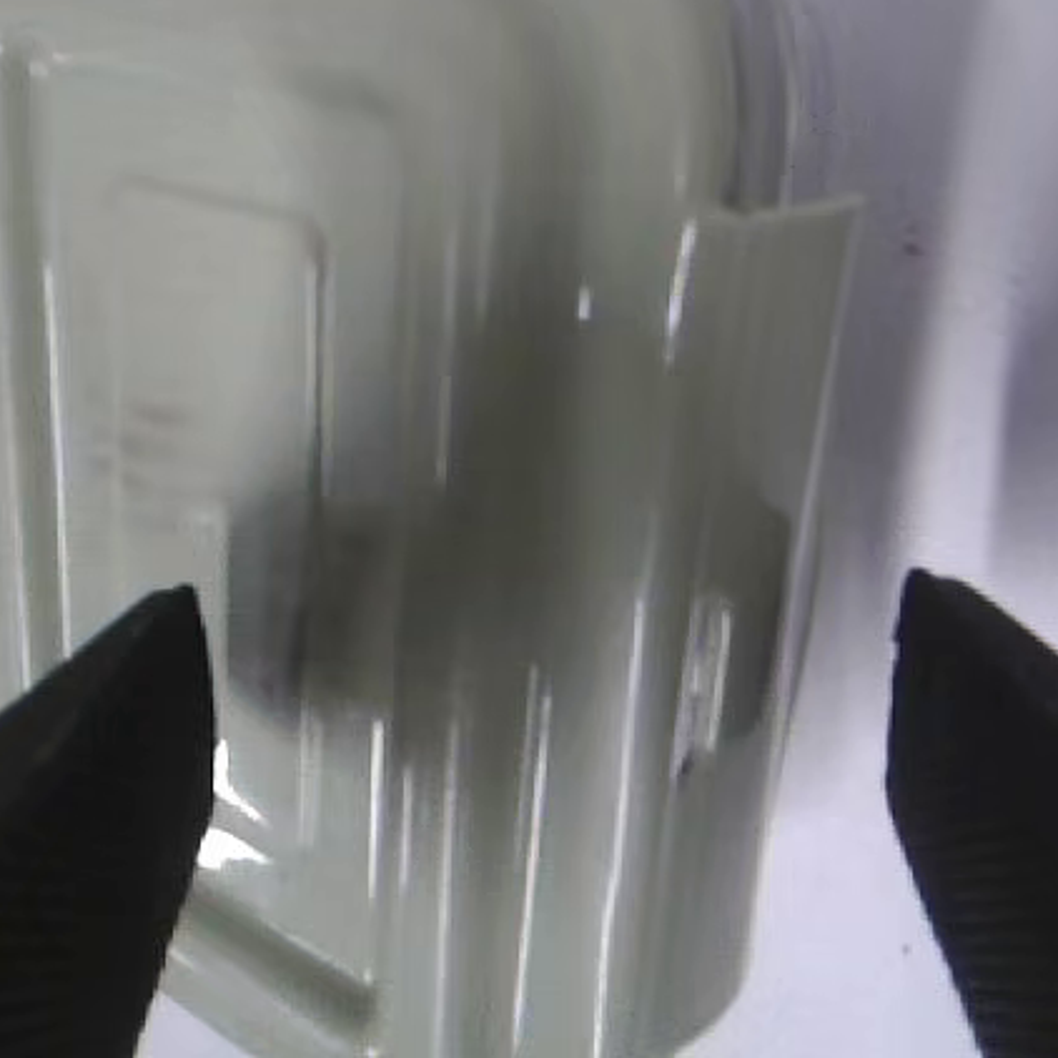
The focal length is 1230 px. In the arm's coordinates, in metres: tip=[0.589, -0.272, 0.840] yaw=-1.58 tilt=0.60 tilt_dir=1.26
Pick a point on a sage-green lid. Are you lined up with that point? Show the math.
Sage-green lid: at (404, 432)
Spot straight below the gripper: (547, 668)
Offset right in the image: about -0.008 m
Offset up in the image: about 0.026 m
Image right, in the arm's axes = (cos(yaw), sin(yaw)) = (cos(-1.58), sin(-1.58)) = (-0.009, -1.000)
Image up, in the arm's axes = (-sin(yaw), cos(yaw)) = (1.000, -0.009)
Move = offset right * image right + offset up * image up = -0.008 * (-0.009, -1.000) + 0.026 * (1.000, -0.009) = (0.026, 0.008) m
Goal = tip + move = (0.589, -0.272) + (0.026, 0.008) = (0.615, -0.264) m
Length of the move = sqrt(0.026^2 + 0.008^2) = 0.027 m
Lined up (within 0.02 m)? 0.027 >= 0.02, so no
